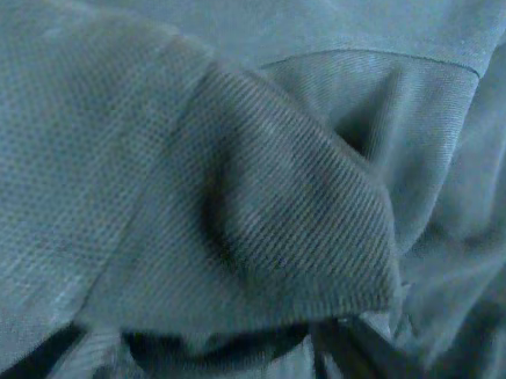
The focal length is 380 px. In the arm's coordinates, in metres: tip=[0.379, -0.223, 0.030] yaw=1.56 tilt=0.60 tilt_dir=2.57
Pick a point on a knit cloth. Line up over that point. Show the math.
Knit cloth: at (233, 194)
Spot straight below the gripper: (217, 304)
Offset right in the image ≈ -0.001 m
Offset up in the image ≈ 0.028 m
Image right, in the arm's axes = (cos(yaw), sin(yaw)) = (cos(1.56), sin(1.56)) = (0.011, 1.000)
Image up, in the arm's axes = (-sin(yaw), cos(yaw)) = (-1.000, 0.011)
Move = offset right × image right + offset up × image up = -0.001 × (0.011, 1.000) + 0.028 × (-1.000, 0.011) = (-0.028, -0.001) m
Target = tip + move = (0.379, -0.223) + (-0.028, -0.001) = (0.351, -0.224) m
Length of the move = √((-0.028)² + (-0.001)²) = 0.028 m
Lined up to begin with (within 0.02 m)? 0.028 ≥ 0.02, so no
